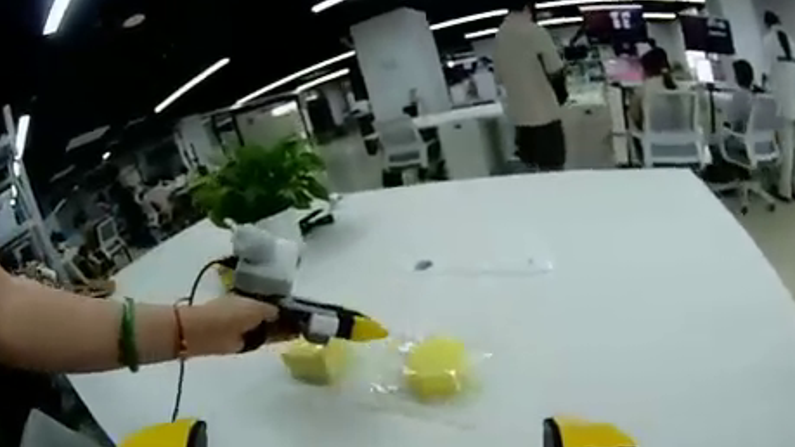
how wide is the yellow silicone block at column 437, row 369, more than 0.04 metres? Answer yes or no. yes
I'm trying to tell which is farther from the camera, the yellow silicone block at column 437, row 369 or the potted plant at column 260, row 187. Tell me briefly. The potted plant is the more distant one.
